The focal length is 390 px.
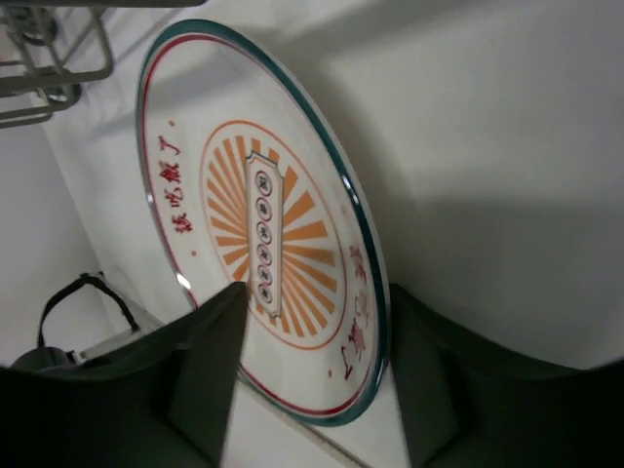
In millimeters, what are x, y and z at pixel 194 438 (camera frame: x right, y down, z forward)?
(-29, 46, 88)

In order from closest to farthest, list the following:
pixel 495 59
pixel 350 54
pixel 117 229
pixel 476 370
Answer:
1. pixel 476 370
2. pixel 495 59
3. pixel 350 54
4. pixel 117 229

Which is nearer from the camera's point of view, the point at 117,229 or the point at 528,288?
the point at 528,288

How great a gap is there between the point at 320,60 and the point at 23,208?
788mm

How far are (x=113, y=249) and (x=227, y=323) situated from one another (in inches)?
17.73

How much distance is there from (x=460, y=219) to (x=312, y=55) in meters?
0.072

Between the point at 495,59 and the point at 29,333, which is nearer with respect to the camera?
the point at 495,59

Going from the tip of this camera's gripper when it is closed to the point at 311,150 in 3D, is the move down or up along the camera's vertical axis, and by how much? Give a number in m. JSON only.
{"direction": "up", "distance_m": 0.053}

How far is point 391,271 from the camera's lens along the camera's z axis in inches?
5.45

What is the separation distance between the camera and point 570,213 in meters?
0.088

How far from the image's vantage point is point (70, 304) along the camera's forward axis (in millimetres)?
764

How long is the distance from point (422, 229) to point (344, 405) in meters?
0.086

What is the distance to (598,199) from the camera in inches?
3.27

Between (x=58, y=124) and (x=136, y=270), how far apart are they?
0.224 meters

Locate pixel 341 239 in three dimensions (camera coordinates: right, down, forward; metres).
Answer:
(0.008, 0.000, 0.143)

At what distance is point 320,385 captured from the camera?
181mm

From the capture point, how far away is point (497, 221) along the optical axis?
102mm

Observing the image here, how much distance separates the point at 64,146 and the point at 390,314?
0.541m

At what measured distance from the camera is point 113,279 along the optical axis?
0.594 meters

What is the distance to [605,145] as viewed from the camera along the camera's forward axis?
0.079 meters

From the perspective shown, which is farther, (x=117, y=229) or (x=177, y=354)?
(x=117, y=229)

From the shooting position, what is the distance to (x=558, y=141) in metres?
0.085

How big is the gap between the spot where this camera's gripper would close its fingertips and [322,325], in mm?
29

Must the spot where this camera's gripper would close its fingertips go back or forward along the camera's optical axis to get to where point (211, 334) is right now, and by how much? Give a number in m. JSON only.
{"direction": "back", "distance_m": 0.048}

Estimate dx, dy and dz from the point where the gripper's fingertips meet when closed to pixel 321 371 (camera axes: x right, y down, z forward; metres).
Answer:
(0.004, 0.041, 0.031)

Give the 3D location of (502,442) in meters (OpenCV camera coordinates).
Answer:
(0.028, 0.031, 0.057)

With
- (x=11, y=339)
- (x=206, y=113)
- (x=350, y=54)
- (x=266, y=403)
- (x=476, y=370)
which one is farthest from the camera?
(x=11, y=339)
